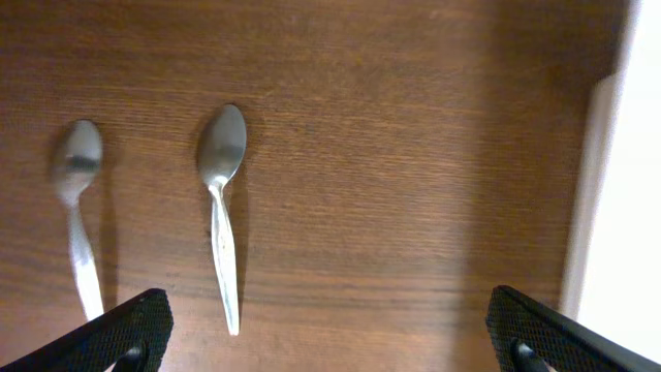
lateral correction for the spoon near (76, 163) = left
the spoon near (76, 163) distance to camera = 186 millimetres
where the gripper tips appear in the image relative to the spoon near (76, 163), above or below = below
